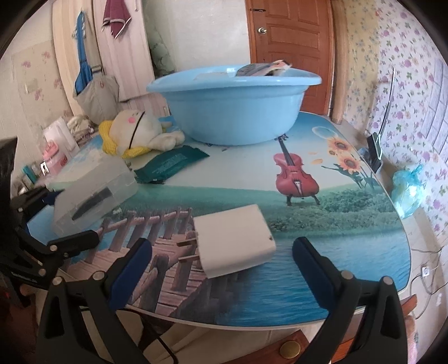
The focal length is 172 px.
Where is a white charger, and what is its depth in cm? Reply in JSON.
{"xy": [235, 240], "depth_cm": 9.7}
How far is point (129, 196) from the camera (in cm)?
16.9
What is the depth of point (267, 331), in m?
0.07
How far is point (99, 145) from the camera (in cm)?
30.7
